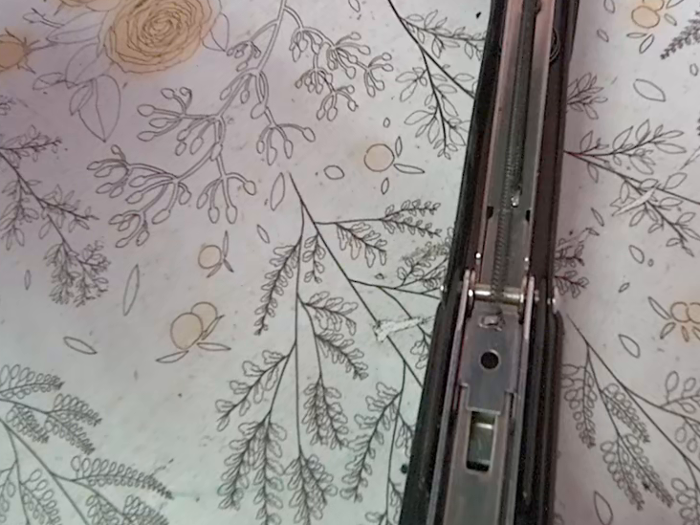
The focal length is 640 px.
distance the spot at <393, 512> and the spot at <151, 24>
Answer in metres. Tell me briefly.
I get 0.17 m.
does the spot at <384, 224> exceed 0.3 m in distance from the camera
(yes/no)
No.
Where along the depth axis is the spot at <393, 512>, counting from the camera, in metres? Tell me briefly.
Estimated at 0.15 m.
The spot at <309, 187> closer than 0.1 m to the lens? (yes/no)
No.
